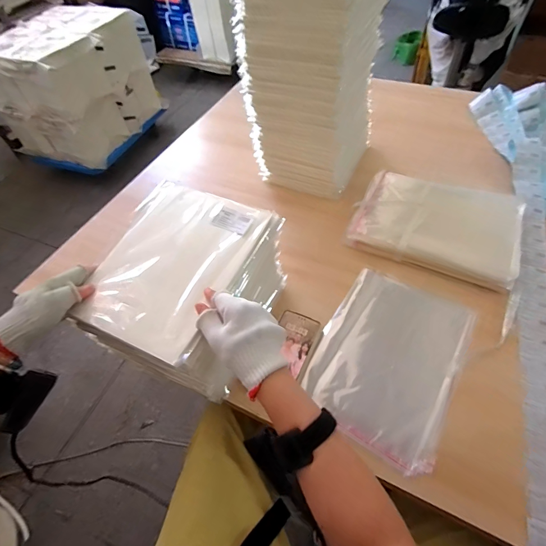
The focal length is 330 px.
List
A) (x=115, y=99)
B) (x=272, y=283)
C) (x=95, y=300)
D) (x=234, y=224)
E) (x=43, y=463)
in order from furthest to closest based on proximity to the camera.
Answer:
(x=115, y=99), (x=43, y=463), (x=272, y=283), (x=234, y=224), (x=95, y=300)

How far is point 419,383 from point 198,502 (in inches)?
16.41

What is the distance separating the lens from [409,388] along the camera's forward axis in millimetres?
555

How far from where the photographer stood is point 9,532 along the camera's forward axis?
1.15m

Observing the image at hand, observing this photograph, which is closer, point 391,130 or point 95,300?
point 95,300

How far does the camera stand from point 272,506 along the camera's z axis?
57.1 cm

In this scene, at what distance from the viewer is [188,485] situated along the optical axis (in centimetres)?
57.5

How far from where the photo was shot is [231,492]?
559 millimetres

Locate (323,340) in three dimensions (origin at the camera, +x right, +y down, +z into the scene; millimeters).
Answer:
(94, 126, 623)

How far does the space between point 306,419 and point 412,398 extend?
283 mm

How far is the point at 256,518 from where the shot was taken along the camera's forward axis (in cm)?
53.8

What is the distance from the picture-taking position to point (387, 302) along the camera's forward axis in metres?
0.66

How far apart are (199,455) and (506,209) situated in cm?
79.8

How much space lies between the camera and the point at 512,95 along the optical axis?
972 millimetres

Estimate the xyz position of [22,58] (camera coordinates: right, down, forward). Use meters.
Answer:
(-1.274, -1.088, 1.697)

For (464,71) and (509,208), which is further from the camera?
(464,71)

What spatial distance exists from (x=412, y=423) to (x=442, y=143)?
851mm

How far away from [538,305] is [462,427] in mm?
270

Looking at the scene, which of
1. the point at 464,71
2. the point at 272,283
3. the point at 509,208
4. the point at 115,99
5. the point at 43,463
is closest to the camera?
the point at 272,283

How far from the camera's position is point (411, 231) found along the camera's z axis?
0.72 metres

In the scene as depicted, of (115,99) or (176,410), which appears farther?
(115,99)

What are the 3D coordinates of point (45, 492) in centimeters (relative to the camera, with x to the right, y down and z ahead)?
(-82.9, 80.0, 121.6)

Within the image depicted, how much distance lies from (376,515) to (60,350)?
5.433 feet
